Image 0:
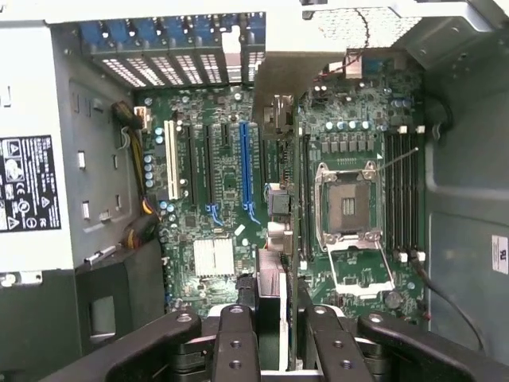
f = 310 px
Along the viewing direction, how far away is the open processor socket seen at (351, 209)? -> 0.362m
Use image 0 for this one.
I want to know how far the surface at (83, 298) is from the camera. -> 0.219m
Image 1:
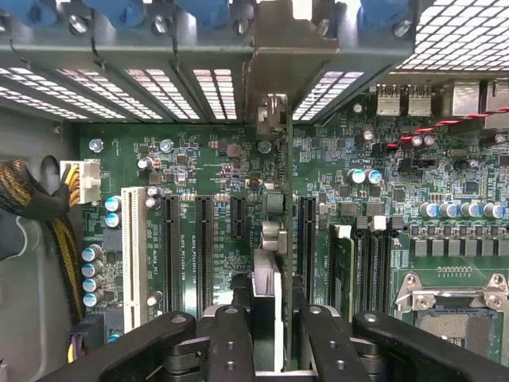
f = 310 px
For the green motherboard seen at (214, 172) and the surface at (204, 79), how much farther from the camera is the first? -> 0.086m
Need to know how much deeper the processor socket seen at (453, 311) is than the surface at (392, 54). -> 0.114m
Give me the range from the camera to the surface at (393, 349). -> 0.092m
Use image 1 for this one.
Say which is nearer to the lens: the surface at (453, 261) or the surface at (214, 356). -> the surface at (214, 356)
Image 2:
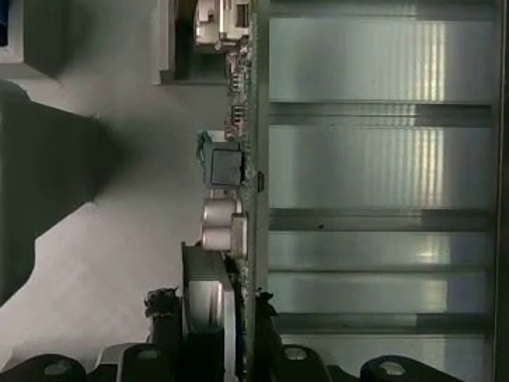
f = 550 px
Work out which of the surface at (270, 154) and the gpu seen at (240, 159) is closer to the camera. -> the gpu seen at (240, 159)
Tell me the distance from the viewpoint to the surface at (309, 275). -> 0.216m
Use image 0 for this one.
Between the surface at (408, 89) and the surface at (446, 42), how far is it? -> 0.098m
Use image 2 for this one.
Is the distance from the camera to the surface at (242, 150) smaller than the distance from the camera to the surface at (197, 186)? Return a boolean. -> true
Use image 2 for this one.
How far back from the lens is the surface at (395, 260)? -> 0.219m
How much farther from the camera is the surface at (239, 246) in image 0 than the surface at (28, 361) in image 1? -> 0.208m
